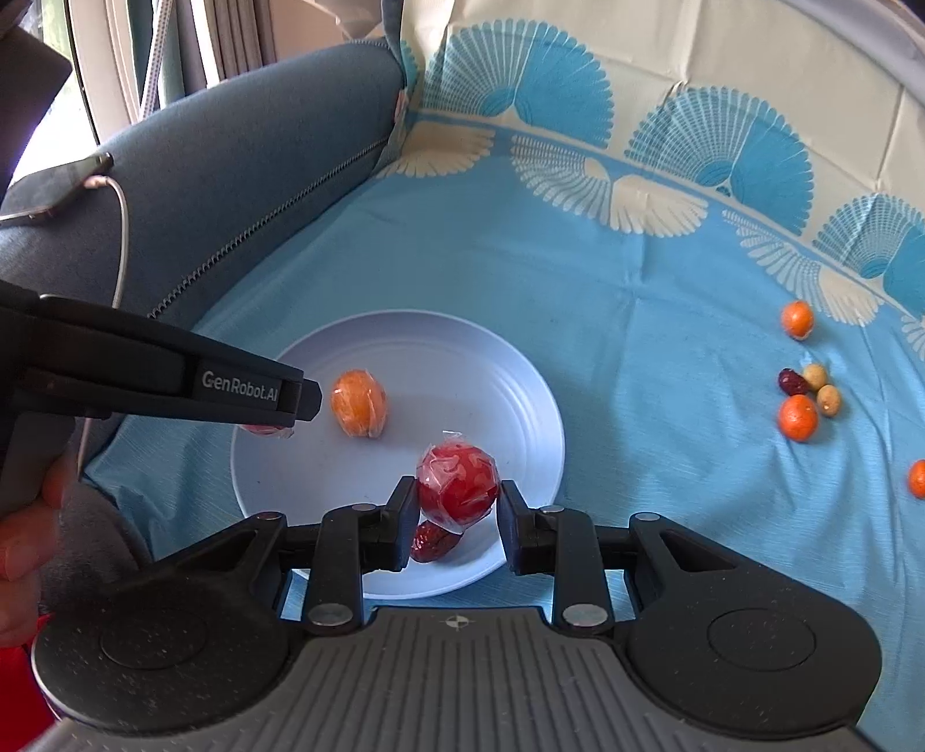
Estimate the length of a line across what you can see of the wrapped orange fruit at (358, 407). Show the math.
True span: about 4.1 cm
Edge pixels: (358, 369), (358, 437)
Apparent span = 437 - 369 = 68 px
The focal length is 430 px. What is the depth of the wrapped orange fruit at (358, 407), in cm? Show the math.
Depth = focal length * true span / apparent span = 430 * 4.1 / 68 = 25.9 cm
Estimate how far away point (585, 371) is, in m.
0.315
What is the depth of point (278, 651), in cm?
4.7
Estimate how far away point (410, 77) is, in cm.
48.6
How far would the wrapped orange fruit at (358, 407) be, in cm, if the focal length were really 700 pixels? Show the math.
Depth = focal length * true span / apparent span = 700 * 4.1 / 68 = 42.2 cm
